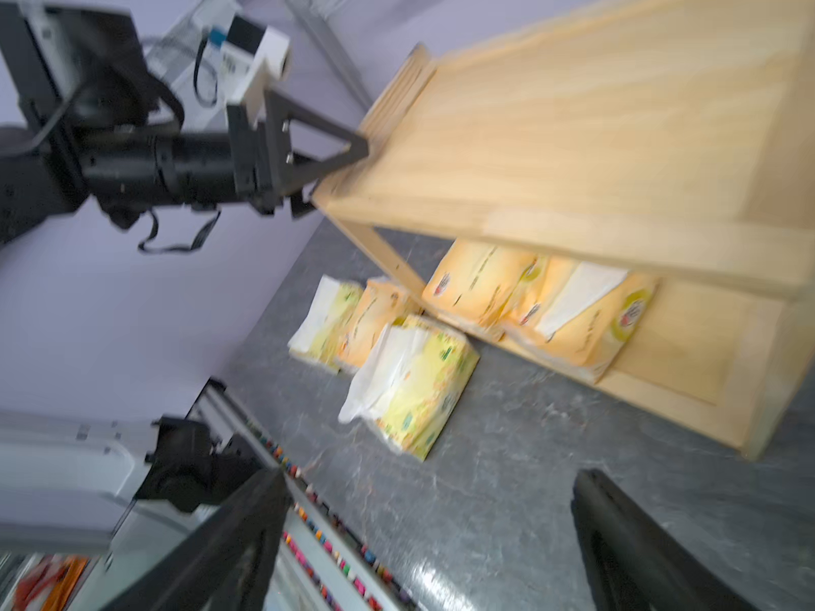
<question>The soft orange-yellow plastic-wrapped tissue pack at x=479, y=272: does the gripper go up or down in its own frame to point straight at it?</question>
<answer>Down</answer>
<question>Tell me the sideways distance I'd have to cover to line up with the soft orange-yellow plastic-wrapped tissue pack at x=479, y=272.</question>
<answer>Right: 56 millimeters</answer>
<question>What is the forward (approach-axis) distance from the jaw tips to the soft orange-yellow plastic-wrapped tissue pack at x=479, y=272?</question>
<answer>278 millimeters</answer>
